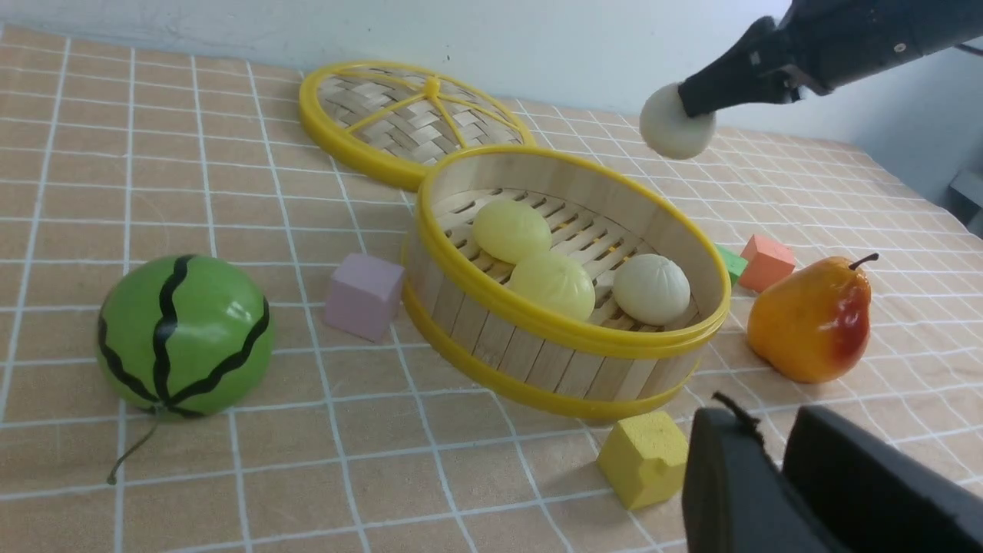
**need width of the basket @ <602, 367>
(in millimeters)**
193 mm

